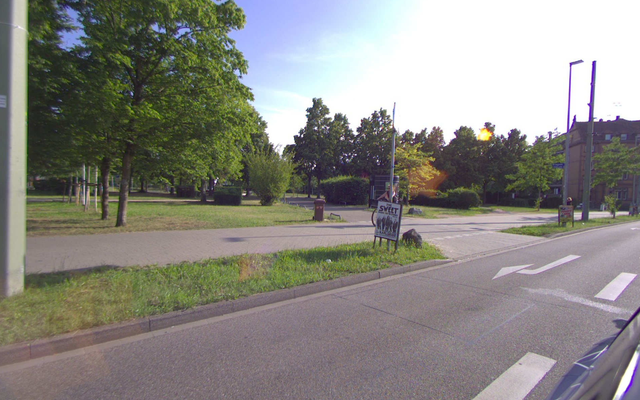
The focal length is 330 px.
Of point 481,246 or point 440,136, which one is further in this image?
point 440,136

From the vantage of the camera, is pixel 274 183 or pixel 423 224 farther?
pixel 274 183

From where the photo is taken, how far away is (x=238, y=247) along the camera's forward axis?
7643 mm

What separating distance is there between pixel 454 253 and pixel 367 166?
3882cm

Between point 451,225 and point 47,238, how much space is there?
47.3ft

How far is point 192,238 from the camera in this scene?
27.3 feet

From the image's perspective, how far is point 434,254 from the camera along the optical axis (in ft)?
27.4

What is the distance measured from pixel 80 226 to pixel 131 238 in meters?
3.04

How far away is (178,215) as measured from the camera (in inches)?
567

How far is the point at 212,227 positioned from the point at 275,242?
304 cm

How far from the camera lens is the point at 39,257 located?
5.82 meters

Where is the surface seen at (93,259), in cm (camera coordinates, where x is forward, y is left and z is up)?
(576, 392, -100)

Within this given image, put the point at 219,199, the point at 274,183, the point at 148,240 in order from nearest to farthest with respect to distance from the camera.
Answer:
the point at 148,240 → the point at 219,199 → the point at 274,183

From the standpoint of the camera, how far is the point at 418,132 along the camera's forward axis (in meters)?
51.6

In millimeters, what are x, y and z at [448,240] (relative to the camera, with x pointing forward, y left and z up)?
(10822, -4124, -1248)

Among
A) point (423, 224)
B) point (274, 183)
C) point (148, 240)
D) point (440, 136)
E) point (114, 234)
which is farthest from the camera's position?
point (440, 136)

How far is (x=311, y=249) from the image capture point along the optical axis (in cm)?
753

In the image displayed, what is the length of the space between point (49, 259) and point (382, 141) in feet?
149

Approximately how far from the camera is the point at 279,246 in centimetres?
790

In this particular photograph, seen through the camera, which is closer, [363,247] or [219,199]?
[363,247]

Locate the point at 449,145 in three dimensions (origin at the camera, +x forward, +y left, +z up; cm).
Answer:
(5252, -2021, 829)

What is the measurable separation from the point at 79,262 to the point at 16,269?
0.84 meters

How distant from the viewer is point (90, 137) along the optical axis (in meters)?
11.8
